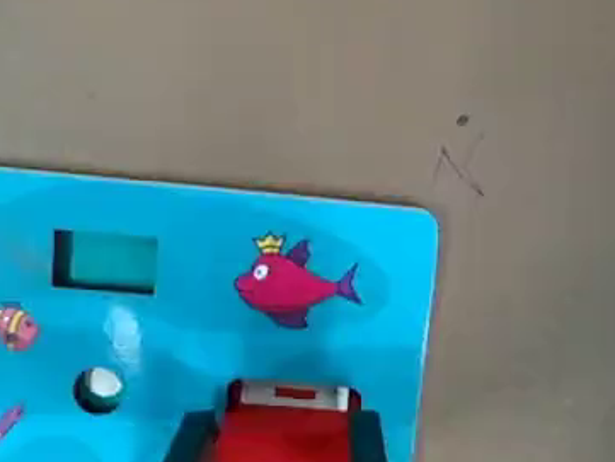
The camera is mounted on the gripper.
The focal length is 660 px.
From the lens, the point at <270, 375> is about 18 centimeters away.
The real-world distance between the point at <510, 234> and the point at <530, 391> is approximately 4 centimeters.
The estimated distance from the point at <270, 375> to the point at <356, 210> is 5 centimeters.
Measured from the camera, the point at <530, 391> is 18 centimeters away.
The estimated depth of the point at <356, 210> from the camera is 17 centimeters.
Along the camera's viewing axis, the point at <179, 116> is 17 centimeters out.
